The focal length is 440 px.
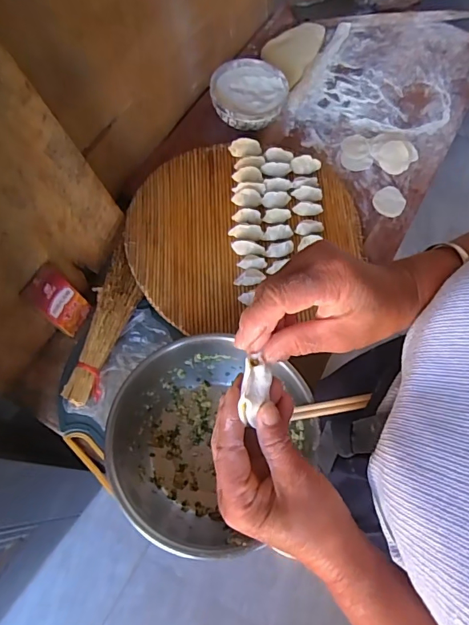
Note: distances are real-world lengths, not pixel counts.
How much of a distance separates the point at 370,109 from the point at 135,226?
54.0 centimetres

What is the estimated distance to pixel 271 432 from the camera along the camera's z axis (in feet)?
0.96

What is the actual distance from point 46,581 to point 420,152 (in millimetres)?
1295

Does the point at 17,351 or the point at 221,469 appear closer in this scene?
the point at 221,469

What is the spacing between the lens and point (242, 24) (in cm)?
93.7

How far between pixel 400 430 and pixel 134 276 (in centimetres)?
53.3

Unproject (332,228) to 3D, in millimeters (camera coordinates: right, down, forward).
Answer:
(169, -145, 760)

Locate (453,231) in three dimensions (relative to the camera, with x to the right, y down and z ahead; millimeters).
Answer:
(824, -303, 1651)

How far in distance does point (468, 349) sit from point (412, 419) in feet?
0.16

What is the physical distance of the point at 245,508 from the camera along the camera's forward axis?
0.28 metres

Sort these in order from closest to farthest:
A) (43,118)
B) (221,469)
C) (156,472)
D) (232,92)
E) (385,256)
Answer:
(221,469), (43,118), (156,472), (385,256), (232,92)

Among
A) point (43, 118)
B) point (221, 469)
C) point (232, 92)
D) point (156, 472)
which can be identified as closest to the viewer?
point (221, 469)

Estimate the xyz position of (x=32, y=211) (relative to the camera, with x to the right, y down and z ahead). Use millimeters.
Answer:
(-277, -138, 602)

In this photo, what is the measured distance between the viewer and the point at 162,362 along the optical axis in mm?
618

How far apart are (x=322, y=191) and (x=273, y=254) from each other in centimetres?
15.4

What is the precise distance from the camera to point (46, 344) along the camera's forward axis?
70.9 cm

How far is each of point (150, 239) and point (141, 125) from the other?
0.21m

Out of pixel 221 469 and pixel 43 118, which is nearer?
pixel 221 469

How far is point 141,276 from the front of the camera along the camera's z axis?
70.0 centimetres

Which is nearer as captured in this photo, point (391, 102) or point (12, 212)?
point (12, 212)

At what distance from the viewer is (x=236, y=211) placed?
0.78m

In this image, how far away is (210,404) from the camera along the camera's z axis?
0.68 metres

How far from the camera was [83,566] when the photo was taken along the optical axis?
1099mm
